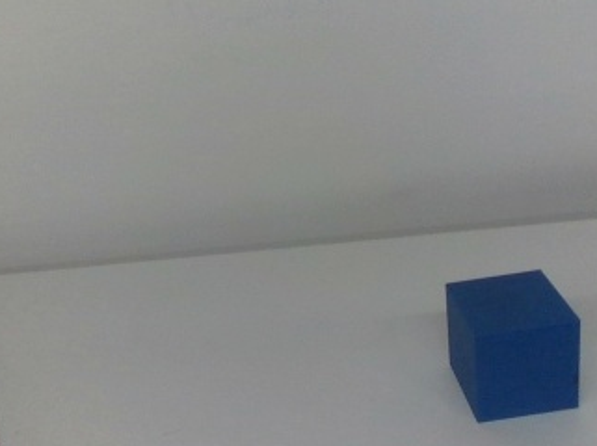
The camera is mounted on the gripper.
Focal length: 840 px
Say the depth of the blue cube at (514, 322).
15.5in
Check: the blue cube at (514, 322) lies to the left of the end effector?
no
